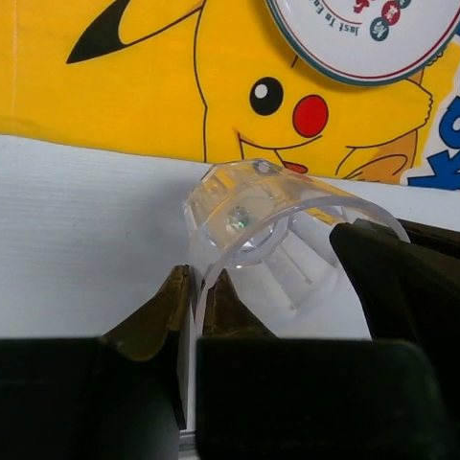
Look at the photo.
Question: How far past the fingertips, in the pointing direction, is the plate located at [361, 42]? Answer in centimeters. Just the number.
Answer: 23.8

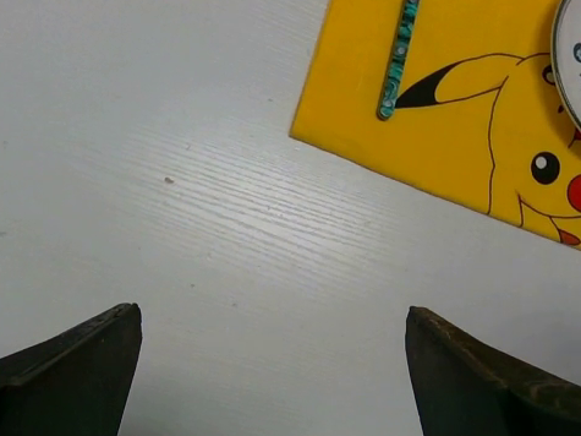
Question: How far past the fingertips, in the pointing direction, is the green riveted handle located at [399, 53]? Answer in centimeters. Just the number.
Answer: 29.9

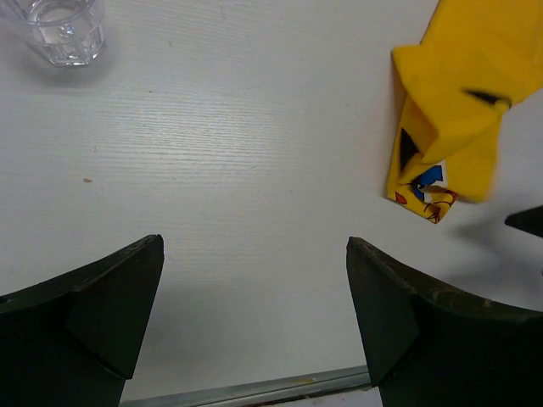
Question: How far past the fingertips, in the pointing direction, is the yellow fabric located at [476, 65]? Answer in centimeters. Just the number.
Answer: 33.9

